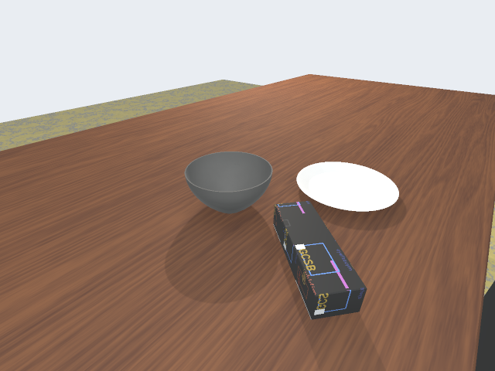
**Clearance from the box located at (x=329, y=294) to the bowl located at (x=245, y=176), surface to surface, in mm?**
20 mm

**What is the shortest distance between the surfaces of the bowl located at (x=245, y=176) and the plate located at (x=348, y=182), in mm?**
55 mm

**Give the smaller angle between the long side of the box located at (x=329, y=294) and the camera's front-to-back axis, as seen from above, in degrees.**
10°

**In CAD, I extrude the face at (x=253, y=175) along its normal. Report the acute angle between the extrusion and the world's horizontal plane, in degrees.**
32°

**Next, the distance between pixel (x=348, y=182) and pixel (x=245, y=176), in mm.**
159 mm

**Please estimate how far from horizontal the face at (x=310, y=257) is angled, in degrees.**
0°

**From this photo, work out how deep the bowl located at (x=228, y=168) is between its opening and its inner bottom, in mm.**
51 mm

